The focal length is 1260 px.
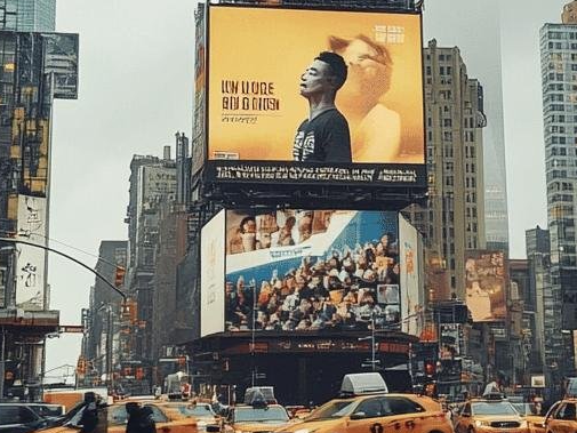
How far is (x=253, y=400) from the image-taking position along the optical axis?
177 ft

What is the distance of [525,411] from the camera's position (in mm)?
43401

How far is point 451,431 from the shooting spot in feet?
107

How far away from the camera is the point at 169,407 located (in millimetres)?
32761

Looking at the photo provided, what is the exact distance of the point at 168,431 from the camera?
102ft

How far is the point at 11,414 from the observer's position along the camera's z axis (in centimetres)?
3118

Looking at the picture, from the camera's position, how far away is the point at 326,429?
3080 centimetres
